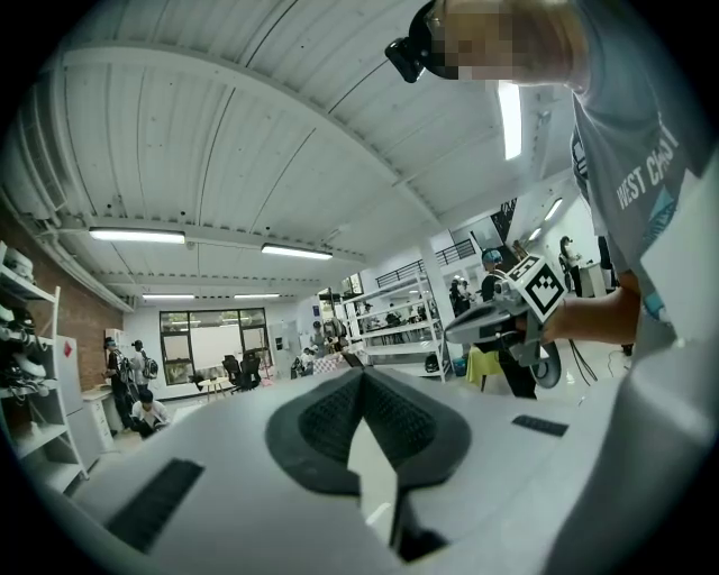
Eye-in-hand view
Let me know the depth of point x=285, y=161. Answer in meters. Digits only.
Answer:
1.12
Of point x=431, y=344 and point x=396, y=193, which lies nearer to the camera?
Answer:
point x=396, y=193
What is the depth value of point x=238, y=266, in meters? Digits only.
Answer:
2.55
